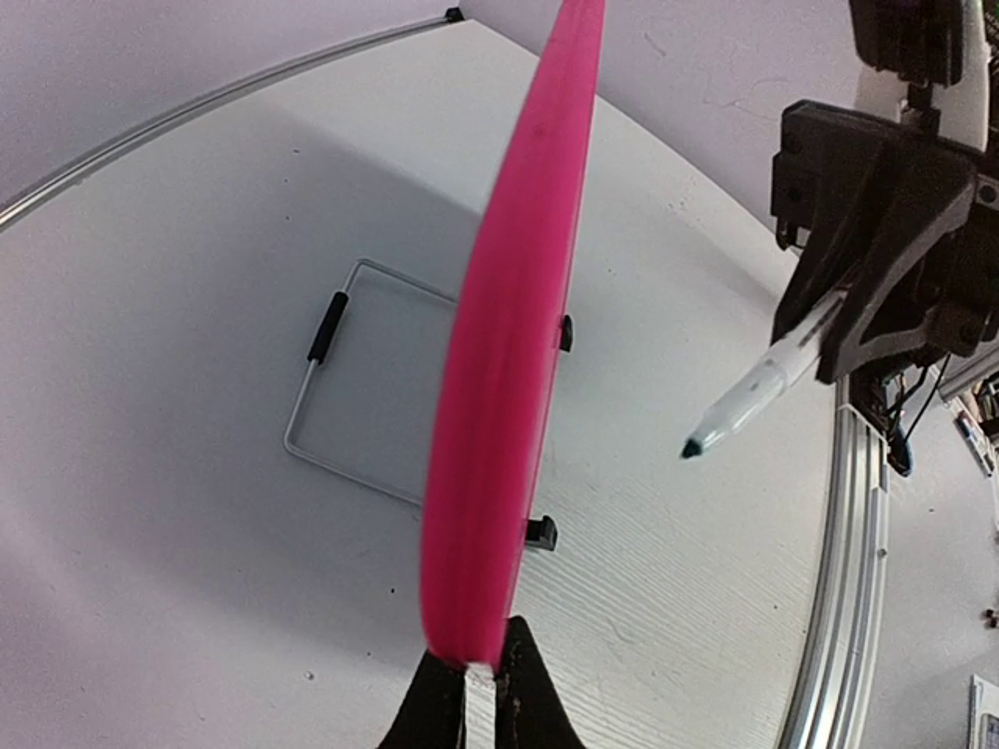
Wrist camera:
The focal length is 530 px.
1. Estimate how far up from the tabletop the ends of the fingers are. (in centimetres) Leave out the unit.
19.7
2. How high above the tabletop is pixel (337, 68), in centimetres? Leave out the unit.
0.0
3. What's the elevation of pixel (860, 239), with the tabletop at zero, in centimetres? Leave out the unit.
25.6
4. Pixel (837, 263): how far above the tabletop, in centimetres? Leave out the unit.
24.9
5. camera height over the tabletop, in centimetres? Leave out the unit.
29.7
